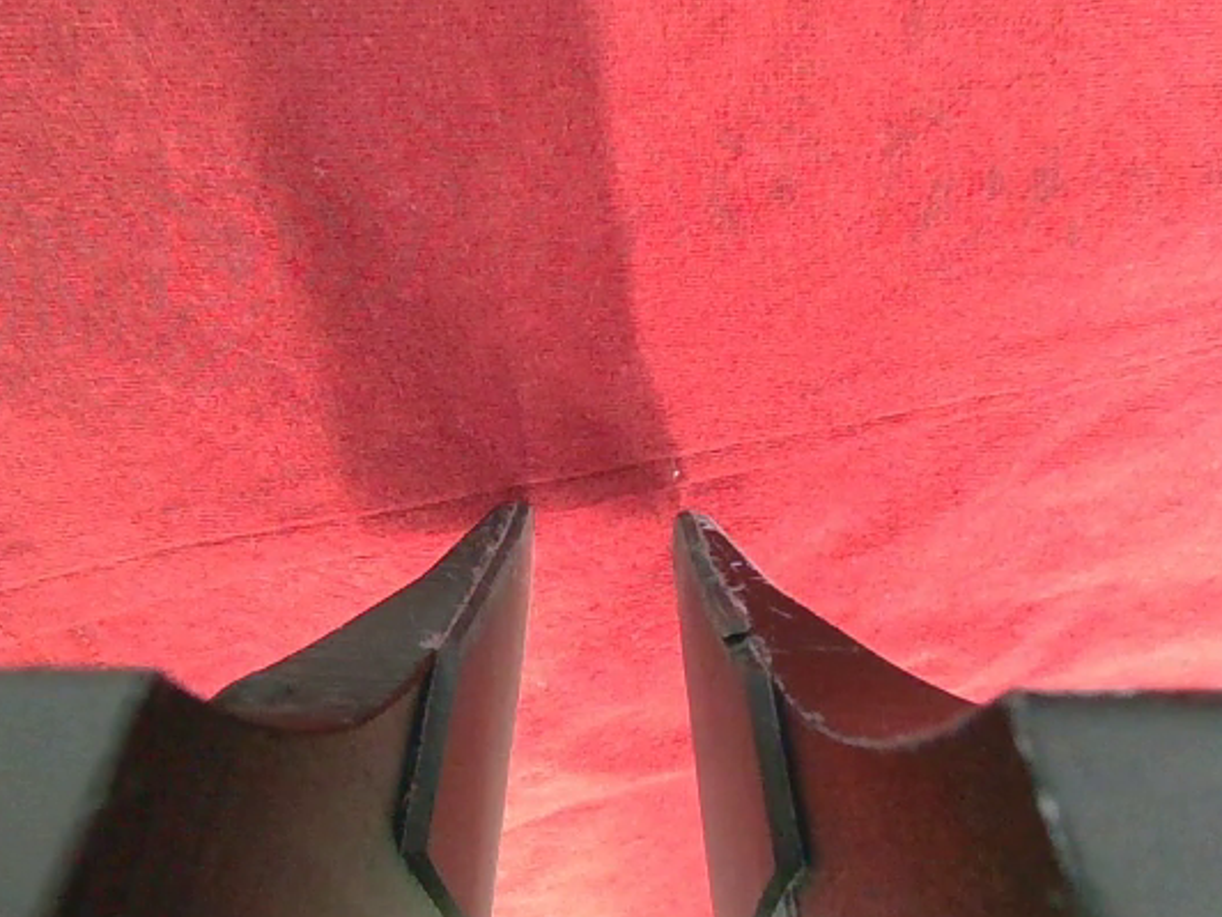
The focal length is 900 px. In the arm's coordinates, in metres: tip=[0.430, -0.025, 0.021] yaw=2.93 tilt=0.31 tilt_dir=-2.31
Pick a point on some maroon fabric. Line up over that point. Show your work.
Maroon fabric: pixel (871, 210)
Going straight down, the gripper lands at: (595, 505)
Error right in the picture: about 0.040 m
Error up in the picture: about 0.053 m
Picture right, in the arm's axes = (cos(yaw), sin(yaw)) = (cos(2.93), sin(2.93)) = (-0.978, 0.210)
Picture up, in the arm's axes = (-sin(yaw), cos(yaw)) = (-0.210, -0.978)
Move = error right * picture right + error up * picture up = 0.040 * (-0.978, 0.210) + 0.053 * (-0.210, -0.978) = (-0.050, -0.043) m
New position = tip + move = (0.430, -0.025) + (-0.050, -0.043) = (0.380, -0.068) m
Length of the move = sqrt((-0.050)^2 + (-0.043)^2) = 0.066 m
Lined up before moving (within 0.02 m)? 0.066 >= 0.02, so no
